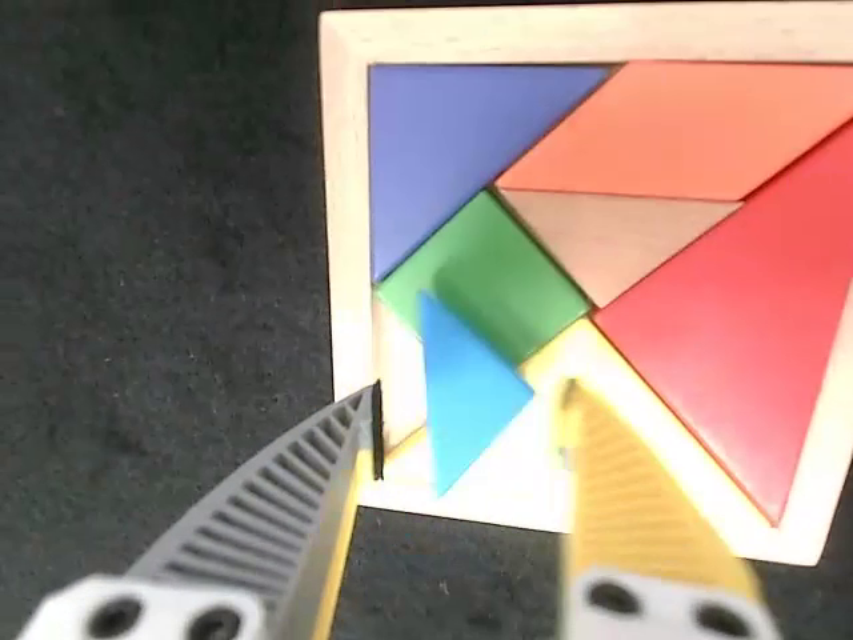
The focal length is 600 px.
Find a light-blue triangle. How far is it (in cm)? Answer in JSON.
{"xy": [467, 387], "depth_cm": 12.5}
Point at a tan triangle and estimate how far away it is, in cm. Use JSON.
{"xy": [613, 234], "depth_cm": 12.8}
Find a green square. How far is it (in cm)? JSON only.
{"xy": [487, 280], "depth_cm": 13.6}
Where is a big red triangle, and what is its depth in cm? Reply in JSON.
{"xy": [747, 335], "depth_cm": 12.7}
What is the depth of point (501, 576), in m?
0.17
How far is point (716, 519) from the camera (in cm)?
14.5
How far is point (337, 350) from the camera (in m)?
0.15
